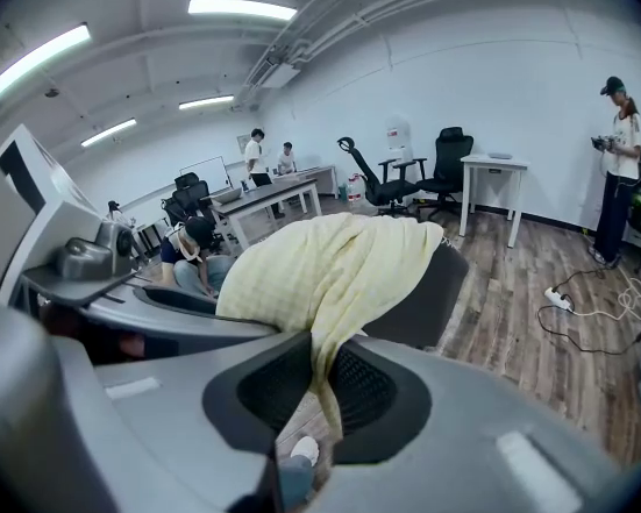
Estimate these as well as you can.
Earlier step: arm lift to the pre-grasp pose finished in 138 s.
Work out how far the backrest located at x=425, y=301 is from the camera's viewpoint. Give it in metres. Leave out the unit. 0.25
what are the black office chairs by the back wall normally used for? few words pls Sitting at a desk
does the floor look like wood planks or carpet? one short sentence The floor looks like wood planks.
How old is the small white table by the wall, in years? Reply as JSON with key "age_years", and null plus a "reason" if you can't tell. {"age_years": null, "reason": "can't tell the table's age from a photo"}
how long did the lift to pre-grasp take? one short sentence The lift to the pre-grasp pose took 138 s.
